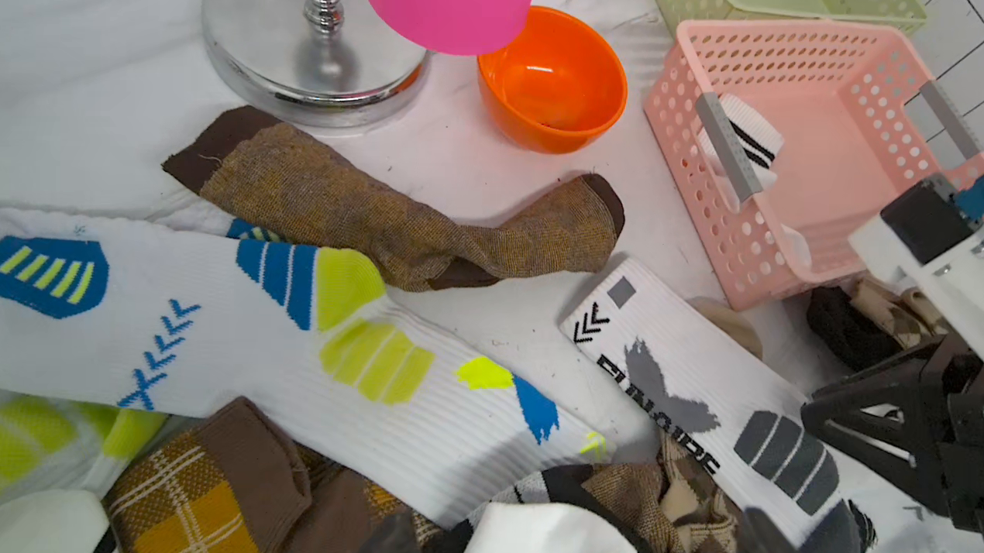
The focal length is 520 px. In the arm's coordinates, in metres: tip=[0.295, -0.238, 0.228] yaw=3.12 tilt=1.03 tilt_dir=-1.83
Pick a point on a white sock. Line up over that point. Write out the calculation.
White sock: at (455, 428)
Where the gripper would land: (407, 546)
Offset right in the picture ≈ 0.014 m
Offset up in the picture ≈ 0.050 m
Picture right, in the arm's axes = (cos(yaw), sin(yaw)) = (cos(3.12), sin(3.12)) = (-1.000, 0.022)
Picture up, in the arm's axes = (-sin(yaw), cos(yaw)) = (-0.022, -1.000)
Move = offset right × picture right + offset up × picture up = 0.014 × (-1.000, 0.022) + 0.050 × (-0.022, -1.000) = (-0.015, -0.050) m
Goal = tip + move = (0.295, -0.238) + (-0.015, -0.050) = (0.280, -0.288) m
Length of the move = √((-0.015)² + (-0.050)²) = 0.052 m
Lined up already (within 0.02 m)? 0.052 ≥ 0.02, so no
